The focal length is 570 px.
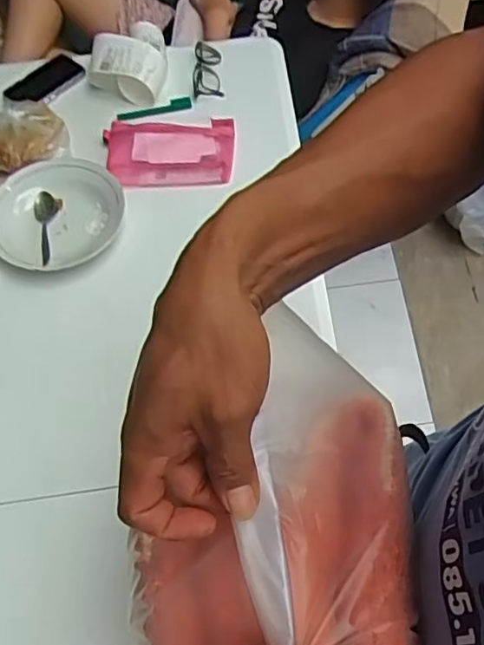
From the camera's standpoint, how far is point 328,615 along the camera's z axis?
0.302 meters

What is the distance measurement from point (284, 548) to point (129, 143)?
3.168ft

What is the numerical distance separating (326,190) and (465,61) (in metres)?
0.130

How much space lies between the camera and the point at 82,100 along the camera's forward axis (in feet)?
4.101

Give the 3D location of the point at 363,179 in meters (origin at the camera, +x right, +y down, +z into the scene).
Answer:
(0.073, -0.079, 0.353)

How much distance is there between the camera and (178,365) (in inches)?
11.10

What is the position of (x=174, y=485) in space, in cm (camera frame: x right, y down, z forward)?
(-3.8, 9.4, 32.2)

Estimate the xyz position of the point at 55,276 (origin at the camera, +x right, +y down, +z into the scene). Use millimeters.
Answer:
(-300, -60, 1043)

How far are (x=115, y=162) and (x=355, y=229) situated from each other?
0.844m

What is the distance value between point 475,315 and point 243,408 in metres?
1.662

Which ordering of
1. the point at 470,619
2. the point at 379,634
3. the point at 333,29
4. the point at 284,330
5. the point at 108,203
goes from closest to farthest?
the point at 470,619, the point at 379,634, the point at 284,330, the point at 108,203, the point at 333,29

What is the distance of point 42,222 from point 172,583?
858 mm

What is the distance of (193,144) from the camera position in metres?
1.122

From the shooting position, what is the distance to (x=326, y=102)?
1.431 meters

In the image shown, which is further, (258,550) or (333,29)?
(333,29)

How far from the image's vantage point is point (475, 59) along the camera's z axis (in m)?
0.382

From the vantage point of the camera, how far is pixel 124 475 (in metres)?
0.293

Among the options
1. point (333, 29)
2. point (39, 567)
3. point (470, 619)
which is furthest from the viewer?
point (333, 29)

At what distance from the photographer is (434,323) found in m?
1.733

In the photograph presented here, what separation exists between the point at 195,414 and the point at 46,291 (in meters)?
0.819

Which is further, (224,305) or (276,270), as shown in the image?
(276,270)

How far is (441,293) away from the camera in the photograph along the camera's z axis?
1783 millimetres

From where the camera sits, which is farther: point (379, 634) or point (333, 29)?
point (333, 29)
